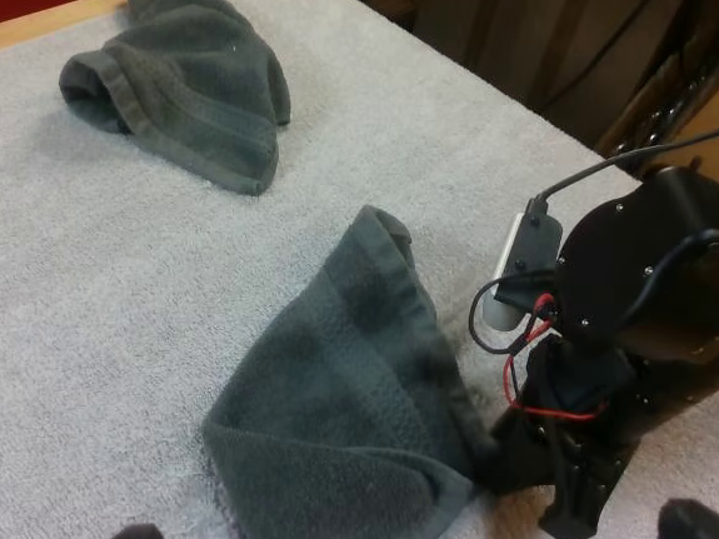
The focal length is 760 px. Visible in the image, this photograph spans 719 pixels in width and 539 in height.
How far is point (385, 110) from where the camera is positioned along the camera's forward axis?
65.5 centimetres

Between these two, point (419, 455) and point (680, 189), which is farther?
point (419, 455)

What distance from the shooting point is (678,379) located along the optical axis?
308 millimetres

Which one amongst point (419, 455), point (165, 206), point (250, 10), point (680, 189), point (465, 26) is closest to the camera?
point (680, 189)

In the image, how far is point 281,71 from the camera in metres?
0.613

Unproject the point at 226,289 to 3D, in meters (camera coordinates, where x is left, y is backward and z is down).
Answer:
(0.086, -0.496, 0.013)

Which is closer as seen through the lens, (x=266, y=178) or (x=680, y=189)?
(x=680, y=189)

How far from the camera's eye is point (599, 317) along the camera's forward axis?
29.2 cm

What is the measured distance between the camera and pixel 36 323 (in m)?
0.449

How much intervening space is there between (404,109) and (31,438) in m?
0.402

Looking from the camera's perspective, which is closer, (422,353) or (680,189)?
(680,189)

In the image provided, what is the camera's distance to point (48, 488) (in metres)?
0.391

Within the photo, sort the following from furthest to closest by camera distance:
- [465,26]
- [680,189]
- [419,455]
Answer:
1. [465,26]
2. [419,455]
3. [680,189]

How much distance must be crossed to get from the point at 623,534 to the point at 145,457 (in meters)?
0.274

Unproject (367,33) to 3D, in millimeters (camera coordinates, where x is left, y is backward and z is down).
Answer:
(-7, -723, -223)

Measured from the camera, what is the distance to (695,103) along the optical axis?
4.983 feet

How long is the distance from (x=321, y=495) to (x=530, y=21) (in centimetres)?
139.4

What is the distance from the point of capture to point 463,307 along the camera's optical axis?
533 millimetres

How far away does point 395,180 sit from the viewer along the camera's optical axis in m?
0.602

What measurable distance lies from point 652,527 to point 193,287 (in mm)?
314

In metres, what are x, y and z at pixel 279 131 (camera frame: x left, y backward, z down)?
(0.063, -0.608, -0.109)

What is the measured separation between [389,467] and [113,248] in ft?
0.774

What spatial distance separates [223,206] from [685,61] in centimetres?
127.0
